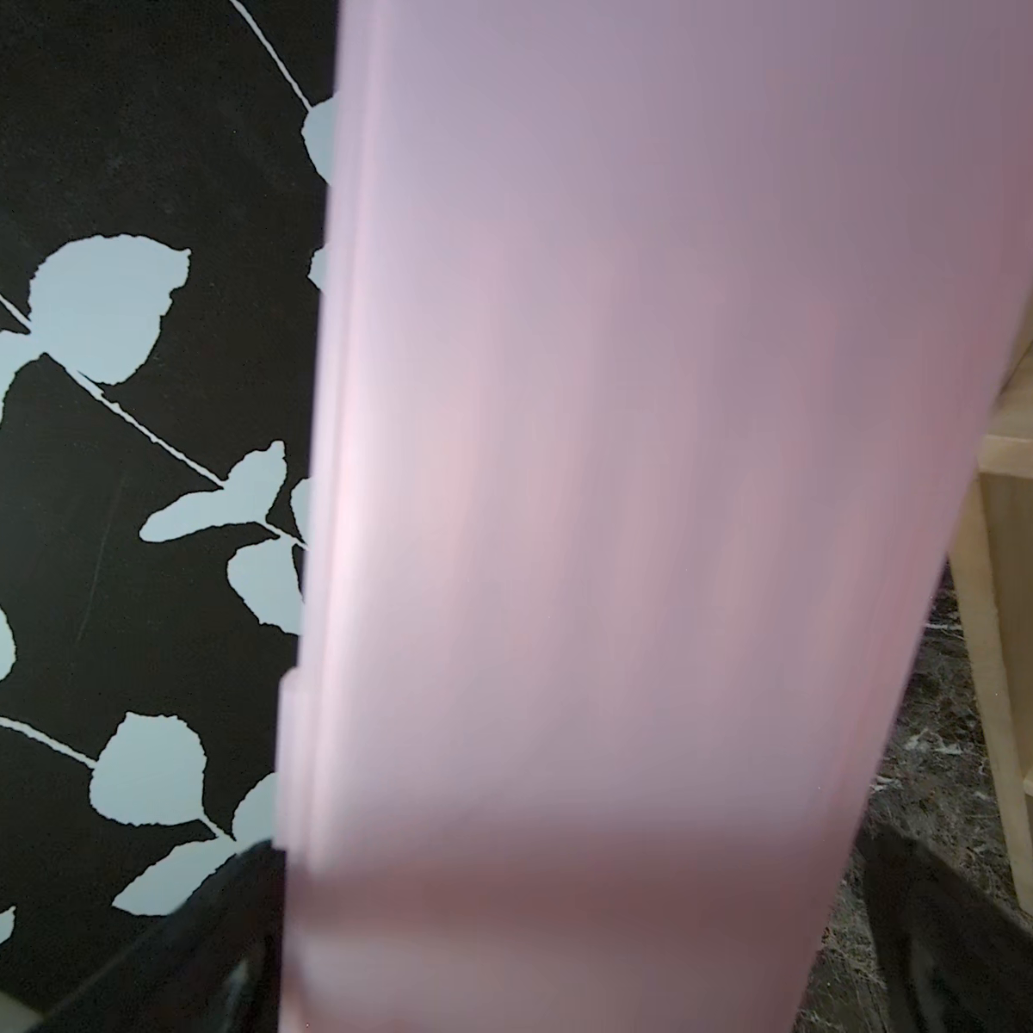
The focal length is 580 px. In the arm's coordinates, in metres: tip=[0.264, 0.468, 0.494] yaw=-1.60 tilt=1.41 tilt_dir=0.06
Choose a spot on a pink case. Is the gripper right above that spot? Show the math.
Pink case: at (687, 224)
Spot straight below the gripper: (582, 862)
Error right in the picture ≈ 0.052 m
Error up in the picture ≈ 0.022 m
Picture right, in the arm's axes = (cos(yaw), sin(yaw)) = (cos(-1.60), sin(-1.60)) = (-0.029, -1.000)
Picture up, in the arm's axes = (-sin(yaw), cos(yaw)) = (1.000, -0.029)
Move = error right × picture right + error up × picture up = 0.052 × (-0.029, -1.000) + 0.022 × (1.000, -0.029) = (0.020, -0.053) m
Goal = tip + move = (0.264, 0.468) + (0.020, -0.053) = (0.284, 0.415) m
Length of the move = √(0.020² + (-0.053)²) = 0.057 m
Lined up (within 0.02 m)? 0.057 ≥ 0.02, so no
